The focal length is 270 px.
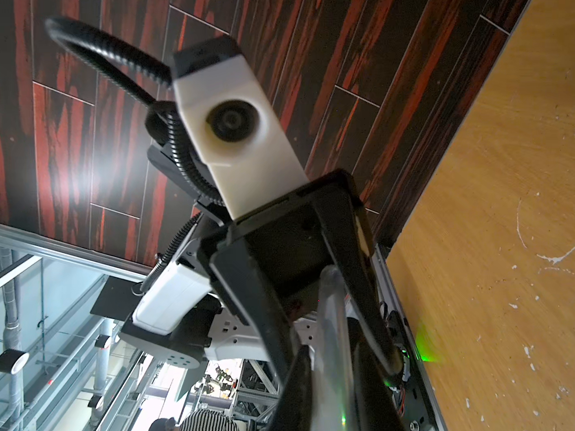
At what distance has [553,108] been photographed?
315 mm

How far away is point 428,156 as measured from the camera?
2.053ft

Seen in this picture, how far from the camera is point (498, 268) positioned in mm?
340

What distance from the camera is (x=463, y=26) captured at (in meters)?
0.492

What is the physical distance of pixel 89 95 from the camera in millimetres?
669

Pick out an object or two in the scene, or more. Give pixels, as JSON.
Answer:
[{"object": "clear test tube", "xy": [330, 312]}]

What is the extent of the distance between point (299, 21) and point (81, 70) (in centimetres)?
47.4

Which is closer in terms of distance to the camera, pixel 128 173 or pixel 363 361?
pixel 363 361

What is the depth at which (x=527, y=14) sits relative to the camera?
0.405 m

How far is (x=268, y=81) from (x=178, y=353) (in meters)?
0.498

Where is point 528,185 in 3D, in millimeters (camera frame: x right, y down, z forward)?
(327, -37, 324)

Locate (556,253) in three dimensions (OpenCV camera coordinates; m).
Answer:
(0.305, 0.041, 0.269)

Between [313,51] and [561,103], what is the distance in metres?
0.434

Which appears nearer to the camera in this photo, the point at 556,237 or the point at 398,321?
the point at 556,237

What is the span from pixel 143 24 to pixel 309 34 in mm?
330

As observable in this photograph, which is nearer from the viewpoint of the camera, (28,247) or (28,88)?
(28,88)

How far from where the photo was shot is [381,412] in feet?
0.211

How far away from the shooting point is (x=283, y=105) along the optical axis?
61.7 centimetres
